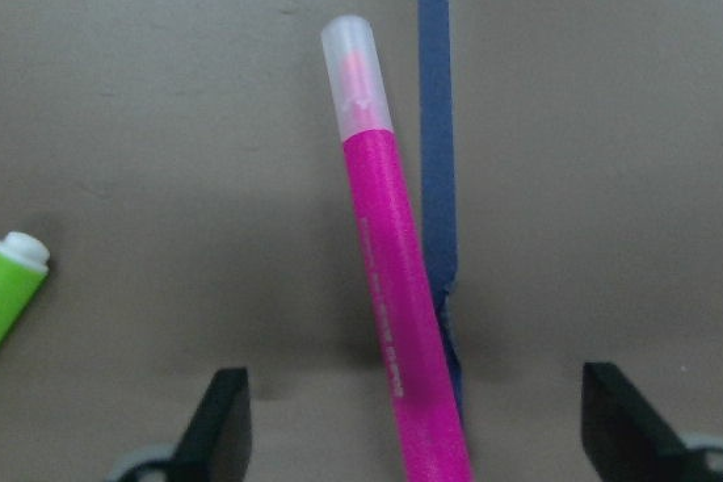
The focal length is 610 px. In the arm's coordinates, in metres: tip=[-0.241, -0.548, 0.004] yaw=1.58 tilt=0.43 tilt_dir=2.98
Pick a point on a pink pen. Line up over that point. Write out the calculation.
Pink pen: pixel (433, 445)
Spot straight below the gripper: (412, 386)
Error right in the image ≈ 0.004 m
Error up in the image ≈ -0.014 m
Image right, in the arm's axes = (cos(yaw), sin(yaw)) = (cos(1.58), sin(1.58)) = (-0.009, 1.000)
Image up, in the arm's axes = (-sin(yaw), cos(yaw)) = (-1.000, -0.009)
Move = error right × image right + error up × image up = 0.004 × (-0.009, 1.000) + (-0.014) × (-1.000, -0.009) = (0.014, 0.004) m
Target = tip + move = (-0.241, -0.548) + (0.014, 0.004) = (-0.227, -0.544) m
Distance to move = √(0.014² + 0.004²) = 0.015 m
Lined up already (within 0.02 m)? 0.015 < 0.02, so yes
